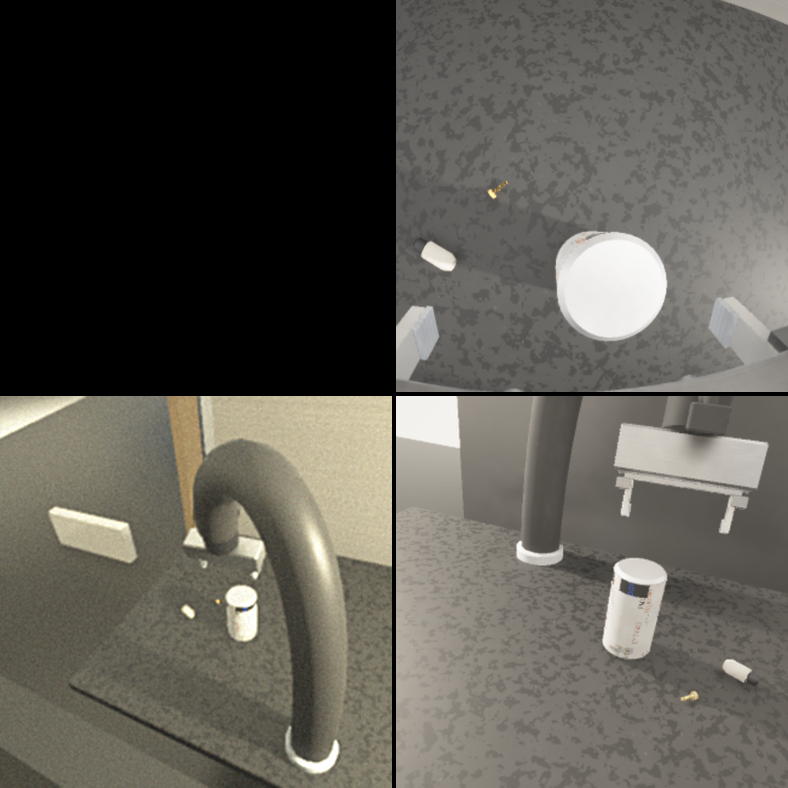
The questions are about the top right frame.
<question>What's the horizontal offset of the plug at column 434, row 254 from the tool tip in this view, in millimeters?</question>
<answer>121 millimeters to the left</answer>
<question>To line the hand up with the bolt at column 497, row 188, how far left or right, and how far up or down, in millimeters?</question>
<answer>61 millimeters to the left, 18 millimeters up</answer>
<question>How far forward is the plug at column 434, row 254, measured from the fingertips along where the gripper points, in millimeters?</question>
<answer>about 163 millimeters</answer>
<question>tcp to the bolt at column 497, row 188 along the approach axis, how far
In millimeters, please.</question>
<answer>about 194 millimeters</answer>
